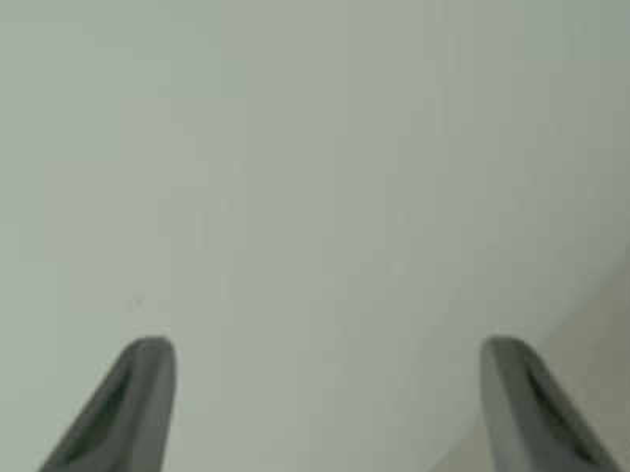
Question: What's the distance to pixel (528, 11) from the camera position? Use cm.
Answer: 56.6 centimetres

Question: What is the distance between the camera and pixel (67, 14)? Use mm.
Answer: 621 millimetres

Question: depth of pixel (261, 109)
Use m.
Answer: 0.626 metres

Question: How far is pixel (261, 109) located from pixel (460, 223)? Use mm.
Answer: 186 millimetres

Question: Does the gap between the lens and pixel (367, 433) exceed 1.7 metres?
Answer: No

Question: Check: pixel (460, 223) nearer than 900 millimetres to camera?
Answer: Yes

